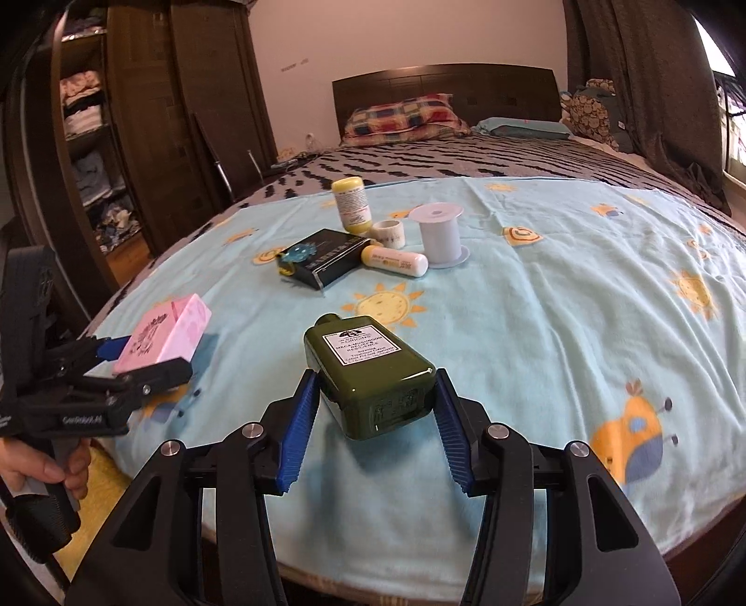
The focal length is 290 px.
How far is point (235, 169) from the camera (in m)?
1.385
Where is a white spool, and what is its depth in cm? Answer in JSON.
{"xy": [438, 226], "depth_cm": 21.7}
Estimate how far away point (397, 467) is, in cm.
11.0
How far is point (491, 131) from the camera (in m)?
1.181
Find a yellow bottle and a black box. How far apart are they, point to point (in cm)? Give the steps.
Yellow bottle: pixel (348, 190), depth: about 24.9 cm
Black box: pixel (322, 257), depth: about 25.3 cm
Gap across the image: about 6.7 cm
Depth gap = 25.3 - 24.9 = 0.4 cm
Distance = sqrt(gap across the image^2 + depth gap^2) = sqrt(6.7^2 + 0.4^2) = 6.7 cm
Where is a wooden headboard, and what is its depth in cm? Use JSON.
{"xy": [483, 89], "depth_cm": 127.7}
